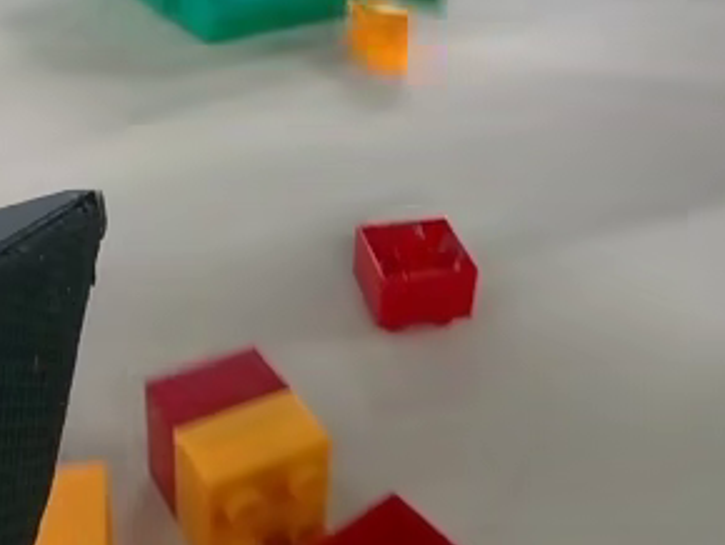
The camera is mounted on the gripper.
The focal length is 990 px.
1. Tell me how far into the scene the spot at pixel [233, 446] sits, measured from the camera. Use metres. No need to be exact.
Roughly 0.20 m.
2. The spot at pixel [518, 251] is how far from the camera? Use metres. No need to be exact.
Roughly 0.32 m.
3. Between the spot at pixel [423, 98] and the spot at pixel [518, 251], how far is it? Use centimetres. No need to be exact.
Roughly 12 cm.
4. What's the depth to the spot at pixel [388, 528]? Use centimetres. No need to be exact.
Roughly 20 cm.
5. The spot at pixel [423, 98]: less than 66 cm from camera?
Yes.
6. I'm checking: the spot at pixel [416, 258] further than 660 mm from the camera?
No.
